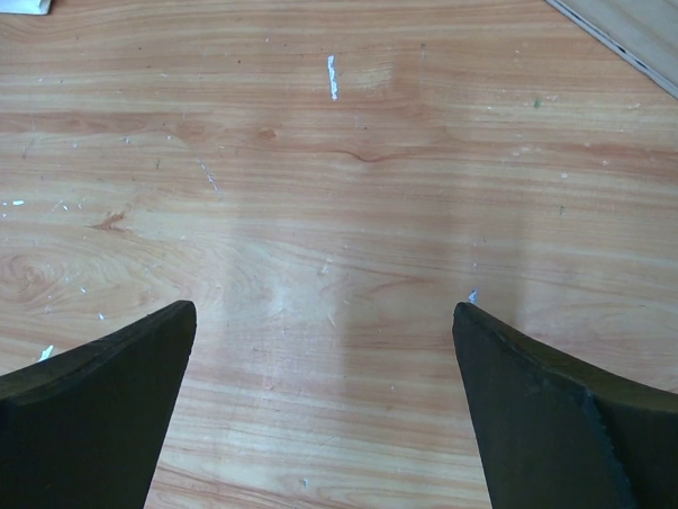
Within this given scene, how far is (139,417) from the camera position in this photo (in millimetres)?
110

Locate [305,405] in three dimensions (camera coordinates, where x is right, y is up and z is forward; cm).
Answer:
(-1.7, -7.9, 22.7)

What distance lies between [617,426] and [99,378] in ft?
0.314

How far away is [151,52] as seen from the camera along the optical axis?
10.69 inches

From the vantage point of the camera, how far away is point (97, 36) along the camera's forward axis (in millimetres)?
282

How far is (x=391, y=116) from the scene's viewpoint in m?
0.232

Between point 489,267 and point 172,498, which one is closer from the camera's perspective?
point 489,267

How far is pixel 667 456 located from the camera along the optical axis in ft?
0.176

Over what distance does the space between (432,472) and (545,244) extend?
12.2 cm

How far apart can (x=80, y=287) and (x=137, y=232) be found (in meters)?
0.051

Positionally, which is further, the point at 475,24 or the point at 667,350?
the point at 475,24

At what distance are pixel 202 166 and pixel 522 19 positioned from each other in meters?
0.189

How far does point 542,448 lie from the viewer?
0.086m

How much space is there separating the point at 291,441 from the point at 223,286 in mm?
91

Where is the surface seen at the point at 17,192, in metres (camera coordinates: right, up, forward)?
(-0.211, 0.041, 0.285)

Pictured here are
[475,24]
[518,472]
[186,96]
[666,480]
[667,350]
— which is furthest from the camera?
[186,96]

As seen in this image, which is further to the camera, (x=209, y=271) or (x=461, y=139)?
(x=209, y=271)

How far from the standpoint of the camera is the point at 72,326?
26.5 centimetres

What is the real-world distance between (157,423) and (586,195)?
203 millimetres

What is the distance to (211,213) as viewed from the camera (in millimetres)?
250

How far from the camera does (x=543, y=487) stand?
85 millimetres

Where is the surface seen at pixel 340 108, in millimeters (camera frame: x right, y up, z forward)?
(1, 79, 239)

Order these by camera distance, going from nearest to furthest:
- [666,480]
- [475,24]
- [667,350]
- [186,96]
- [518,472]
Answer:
[666,480] < [518,472] < [667,350] < [475,24] < [186,96]
